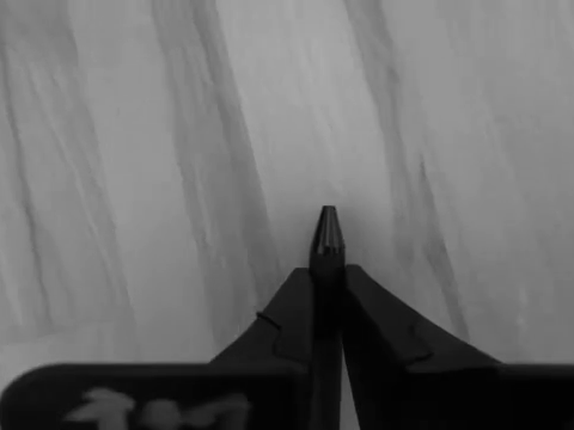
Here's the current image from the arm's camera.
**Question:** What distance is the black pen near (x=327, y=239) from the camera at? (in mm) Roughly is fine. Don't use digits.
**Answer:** ninety-nine millimetres

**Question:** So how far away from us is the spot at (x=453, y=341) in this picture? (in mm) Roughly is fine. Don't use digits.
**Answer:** sixty-four millimetres

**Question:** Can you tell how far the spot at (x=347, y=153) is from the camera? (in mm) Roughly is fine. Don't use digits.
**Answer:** one hundred seven millimetres

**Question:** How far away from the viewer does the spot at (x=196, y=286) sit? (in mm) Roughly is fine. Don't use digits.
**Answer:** one hundred eight millimetres

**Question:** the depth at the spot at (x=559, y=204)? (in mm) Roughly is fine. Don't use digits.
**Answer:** one hundred two millimetres

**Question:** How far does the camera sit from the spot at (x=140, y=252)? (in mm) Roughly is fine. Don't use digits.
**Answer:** one hundred ten millimetres

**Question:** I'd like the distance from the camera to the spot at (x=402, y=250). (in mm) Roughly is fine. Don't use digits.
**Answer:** one hundred four millimetres

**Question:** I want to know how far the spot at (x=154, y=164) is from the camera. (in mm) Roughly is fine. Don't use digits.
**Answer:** one hundred eleven millimetres

